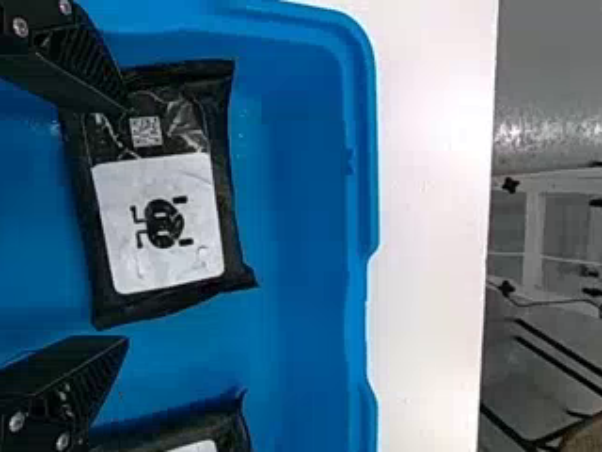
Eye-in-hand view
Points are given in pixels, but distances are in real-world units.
(1) how far point [348, 185] from point [290, 115]
Solution: 6.2 cm
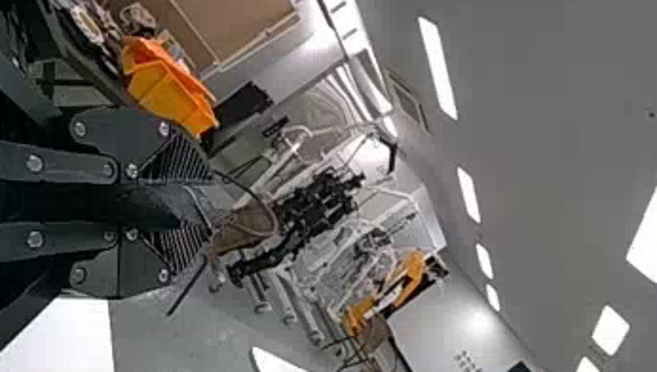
(2) how far point [259, 99] from point [530, 124]
Solution: 332.0 cm
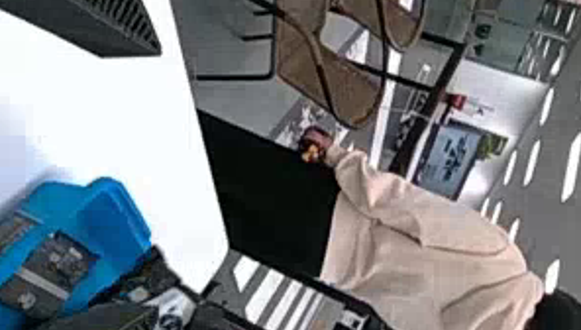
(3) how far point [428, 138] from point [566, 325]
Solution: 88.5 cm
